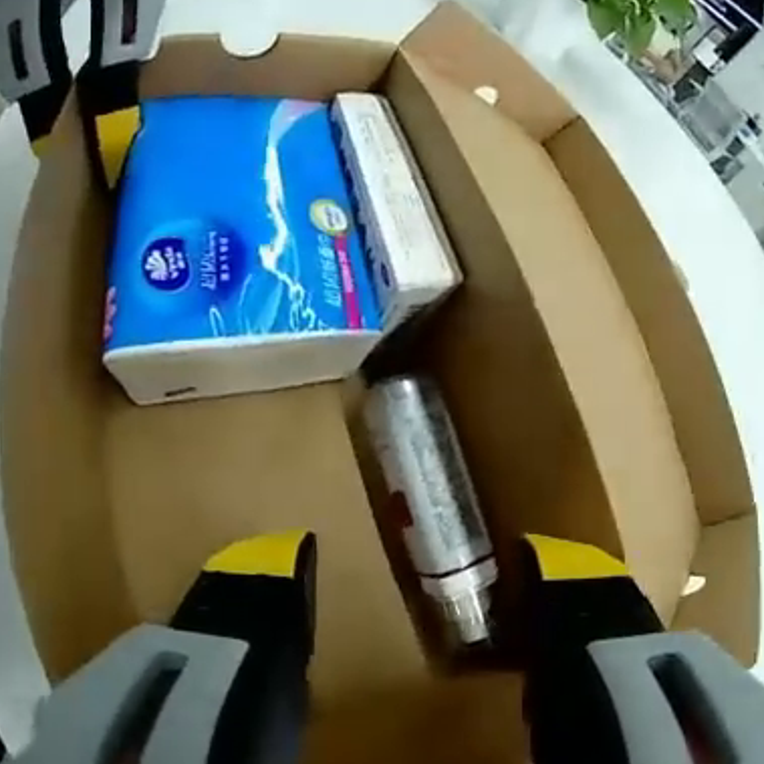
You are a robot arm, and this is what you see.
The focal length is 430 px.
Depth-wise, which is further back, the cardboard shoe box at pixel (575,406) or the white carton at pixel (410,250)?
the white carton
The slim silver bottle: how wide (centimetres)?
3.1 centimeters
depth of the slim silver bottle
(Unit: centimetres)
16.1 centimeters
How far into the scene is the blue tissue pack, counting from the camera (centimetres)?
12.9 centimeters
